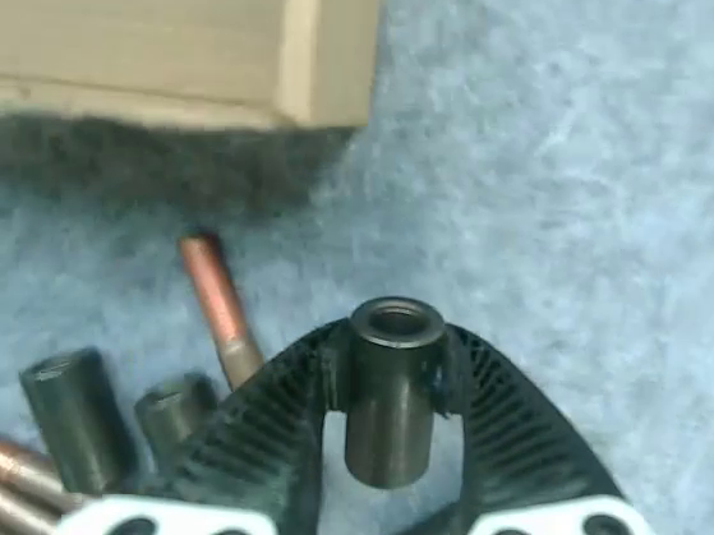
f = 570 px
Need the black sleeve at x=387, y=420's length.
3.9cm

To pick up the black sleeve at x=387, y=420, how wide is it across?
2.0cm

